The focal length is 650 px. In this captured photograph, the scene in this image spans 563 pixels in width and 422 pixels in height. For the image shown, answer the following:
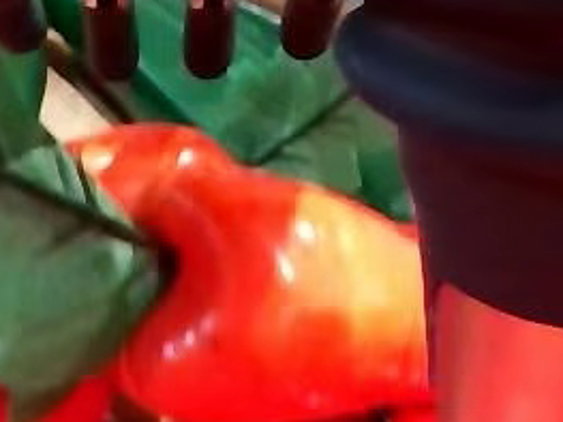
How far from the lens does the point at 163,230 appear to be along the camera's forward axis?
128 millimetres

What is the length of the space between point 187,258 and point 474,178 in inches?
2.81

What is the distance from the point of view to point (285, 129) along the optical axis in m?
0.213

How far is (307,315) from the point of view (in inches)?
4.98

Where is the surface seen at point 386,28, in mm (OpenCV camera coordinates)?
(10, -17, 64)

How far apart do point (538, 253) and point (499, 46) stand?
2.2 centimetres

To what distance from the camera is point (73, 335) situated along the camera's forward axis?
0.375ft

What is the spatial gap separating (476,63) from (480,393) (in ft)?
0.135

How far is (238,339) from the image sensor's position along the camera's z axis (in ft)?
0.403

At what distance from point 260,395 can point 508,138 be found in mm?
83

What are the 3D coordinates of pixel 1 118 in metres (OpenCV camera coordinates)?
(-0.049, -0.016, 0.106)

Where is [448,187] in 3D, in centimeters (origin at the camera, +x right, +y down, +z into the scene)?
(1.7, -0.2, 7.0)

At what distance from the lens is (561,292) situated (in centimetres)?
7.0

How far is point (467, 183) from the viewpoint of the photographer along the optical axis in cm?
6.8

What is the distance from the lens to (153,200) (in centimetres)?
13.0

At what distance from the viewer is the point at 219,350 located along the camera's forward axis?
0.402 feet
